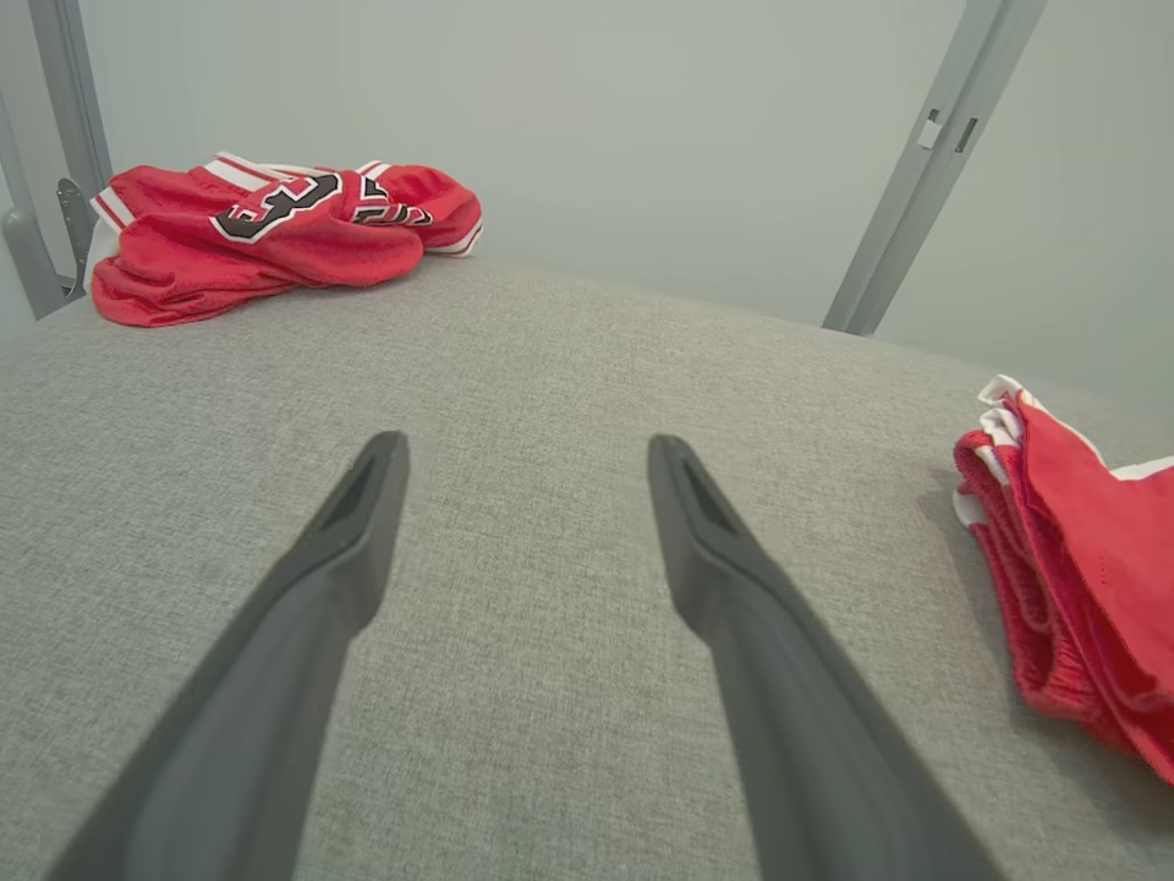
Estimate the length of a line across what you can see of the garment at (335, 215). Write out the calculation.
Real size ≈ 26.3 cm
Edge pixels: (89, 256), (472, 193)
Size in the image = √((472 − 89)² + (256 − 193)²) = 388 px
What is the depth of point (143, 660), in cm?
18.1
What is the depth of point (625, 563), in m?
0.226
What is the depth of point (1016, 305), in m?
0.695
